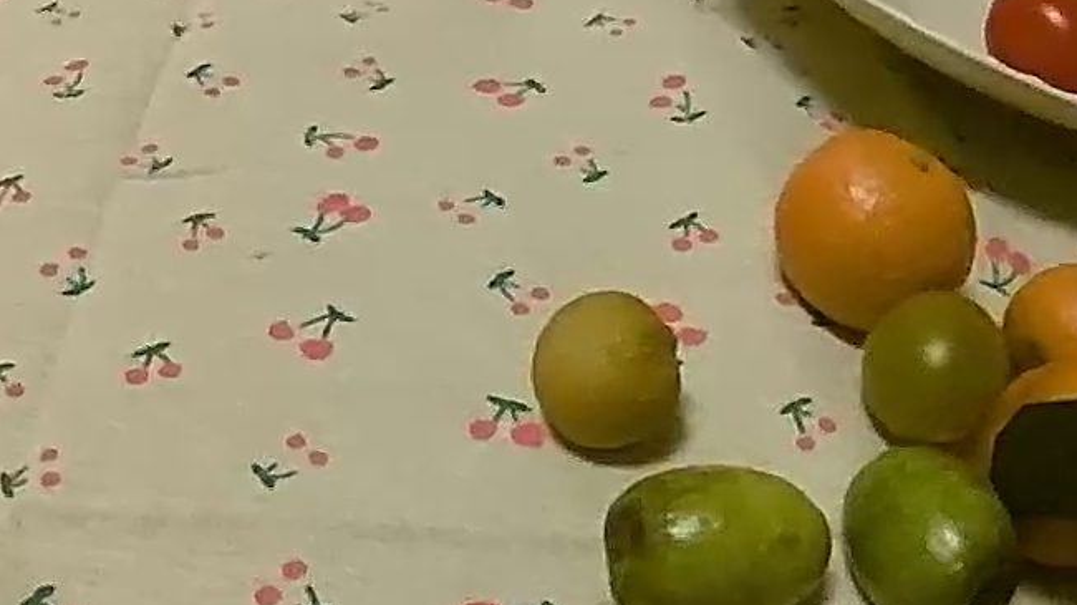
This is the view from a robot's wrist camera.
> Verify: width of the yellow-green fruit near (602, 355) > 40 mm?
no
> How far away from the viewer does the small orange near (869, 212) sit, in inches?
around 8.9 in
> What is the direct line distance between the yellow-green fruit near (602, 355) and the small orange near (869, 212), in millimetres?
around 62 mm
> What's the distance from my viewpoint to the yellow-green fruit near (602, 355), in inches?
around 8.1 in
